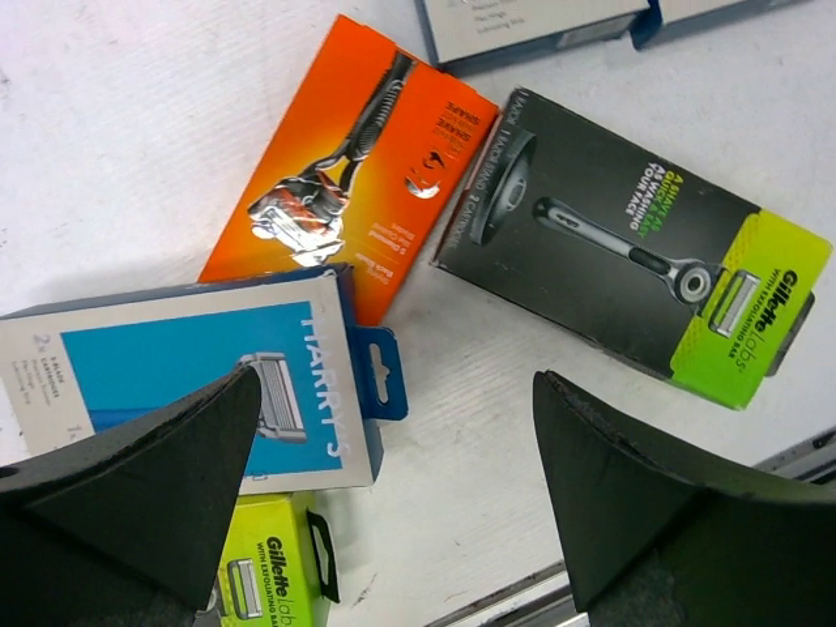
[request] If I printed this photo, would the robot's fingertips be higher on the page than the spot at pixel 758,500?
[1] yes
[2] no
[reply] 1
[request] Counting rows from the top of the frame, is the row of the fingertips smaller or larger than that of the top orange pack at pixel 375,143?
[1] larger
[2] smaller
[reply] 1
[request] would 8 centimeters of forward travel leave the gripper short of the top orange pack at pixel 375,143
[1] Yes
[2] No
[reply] 1
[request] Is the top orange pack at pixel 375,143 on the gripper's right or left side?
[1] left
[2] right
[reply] 1
